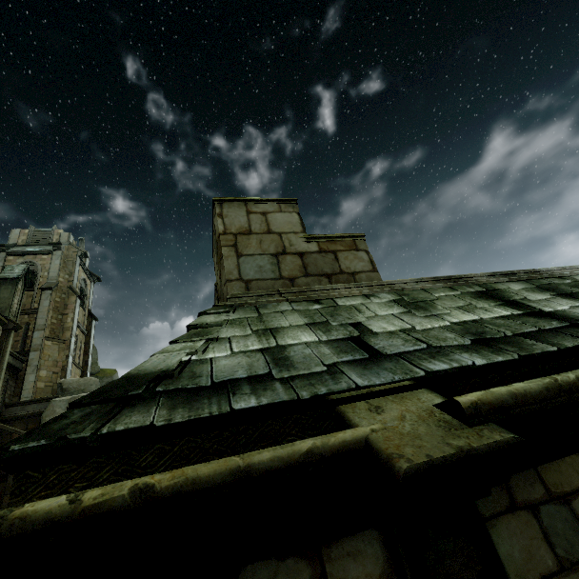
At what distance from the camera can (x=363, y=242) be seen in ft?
15.7

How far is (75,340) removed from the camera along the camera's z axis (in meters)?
26.6

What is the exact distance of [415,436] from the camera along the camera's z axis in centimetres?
154

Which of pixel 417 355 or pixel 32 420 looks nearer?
pixel 417 355

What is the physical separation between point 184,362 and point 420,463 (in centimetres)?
172

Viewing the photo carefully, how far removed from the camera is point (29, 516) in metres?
1.16

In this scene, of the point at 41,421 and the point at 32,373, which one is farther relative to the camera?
the point at 32,373

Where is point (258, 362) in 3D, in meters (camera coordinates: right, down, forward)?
(-0.23, 0.56, 2.31)

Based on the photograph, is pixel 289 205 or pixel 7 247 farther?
pixel 7 247

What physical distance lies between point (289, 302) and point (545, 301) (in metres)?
3.17

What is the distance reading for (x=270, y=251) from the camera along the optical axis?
428 centimetres

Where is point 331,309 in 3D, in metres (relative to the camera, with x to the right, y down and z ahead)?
(0.47, 0.22, 3.36)

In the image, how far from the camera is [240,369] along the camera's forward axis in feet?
7.24

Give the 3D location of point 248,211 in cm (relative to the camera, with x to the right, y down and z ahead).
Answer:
(-62, -117, 462)

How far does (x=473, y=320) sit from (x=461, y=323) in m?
0.19

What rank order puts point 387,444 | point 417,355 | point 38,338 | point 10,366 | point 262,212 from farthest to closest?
point 38,338 → point 10,366 → point 262,212 → point 417,355 → point 387,444

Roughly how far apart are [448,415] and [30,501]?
2.14 m

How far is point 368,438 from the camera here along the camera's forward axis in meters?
1.56

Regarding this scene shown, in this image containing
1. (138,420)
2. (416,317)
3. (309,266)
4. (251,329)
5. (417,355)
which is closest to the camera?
(138,420)

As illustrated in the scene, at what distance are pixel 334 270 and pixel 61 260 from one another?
102 ft

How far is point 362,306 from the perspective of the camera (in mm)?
3448

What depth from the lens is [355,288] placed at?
4056mm

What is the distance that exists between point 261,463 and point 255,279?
109 inches
